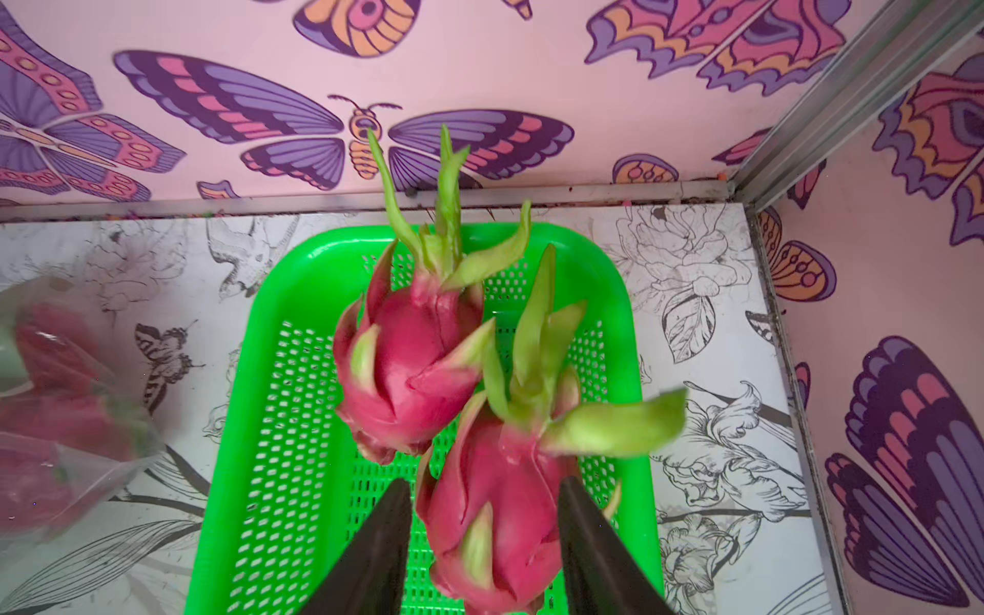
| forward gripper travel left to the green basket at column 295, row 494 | 4 inches. |
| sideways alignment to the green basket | 6 inches to the left. |
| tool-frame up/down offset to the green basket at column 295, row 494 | 6 inches down. |
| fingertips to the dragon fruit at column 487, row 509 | 3 inches. |
